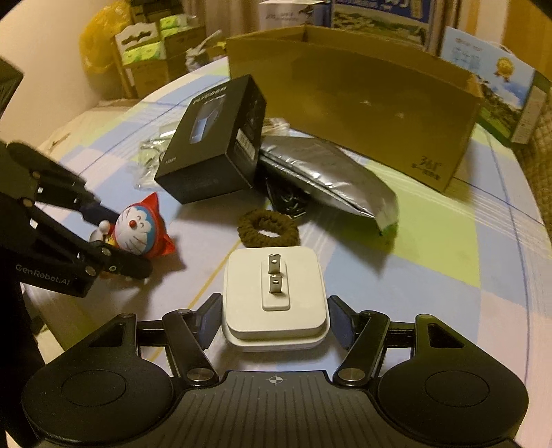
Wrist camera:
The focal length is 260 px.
- viewer distance to the point at (295,338) (inches): 4.7
- estimated depth of the point at (382,170) (inches): 11.1
- depth at the point at (285,315) (inches): 4.7
- measured depth of the point at (188,255) (inches): 8.2
- farther from viewpoint the point at (190,84) vs the point at (289,80): point at (190,84)
